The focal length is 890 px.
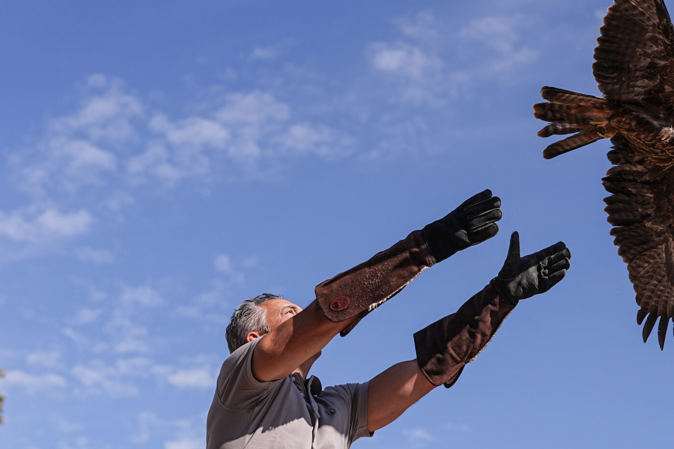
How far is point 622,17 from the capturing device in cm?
494

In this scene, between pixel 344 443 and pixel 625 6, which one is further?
pixel 625 6

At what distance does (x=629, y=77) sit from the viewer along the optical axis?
16.1 ft

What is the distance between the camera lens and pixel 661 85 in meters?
4.91

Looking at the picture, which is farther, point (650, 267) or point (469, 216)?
point (650, 267)

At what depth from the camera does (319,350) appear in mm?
2678

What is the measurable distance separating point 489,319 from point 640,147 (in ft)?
8.49

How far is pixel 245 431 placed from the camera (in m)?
2.86

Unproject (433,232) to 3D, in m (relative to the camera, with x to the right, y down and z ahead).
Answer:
(0.29, 0.02, 2.61)

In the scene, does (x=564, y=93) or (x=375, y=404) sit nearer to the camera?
(x=375, y=404)

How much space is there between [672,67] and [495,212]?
9.02 ft

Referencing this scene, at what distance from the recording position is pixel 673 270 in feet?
18.4

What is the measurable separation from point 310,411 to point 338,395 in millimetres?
225

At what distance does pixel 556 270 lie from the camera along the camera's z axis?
120 inches

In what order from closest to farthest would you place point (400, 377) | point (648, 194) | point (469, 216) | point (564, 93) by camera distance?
point (469, 216), point (400, 377), point (564, 93), point (648, 194)

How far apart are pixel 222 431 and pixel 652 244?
11.9 ft

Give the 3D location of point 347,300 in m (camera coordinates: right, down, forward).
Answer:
(0.03, 0.21, 2.52)

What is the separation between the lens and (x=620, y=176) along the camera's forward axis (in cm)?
558

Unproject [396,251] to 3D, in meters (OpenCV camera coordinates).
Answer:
(0.18, 0.08, 2.63)

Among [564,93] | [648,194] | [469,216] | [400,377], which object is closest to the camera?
[469,216]

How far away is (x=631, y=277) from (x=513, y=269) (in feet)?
9.31

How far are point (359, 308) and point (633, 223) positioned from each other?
11.9ft

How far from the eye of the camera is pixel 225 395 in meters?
2.87
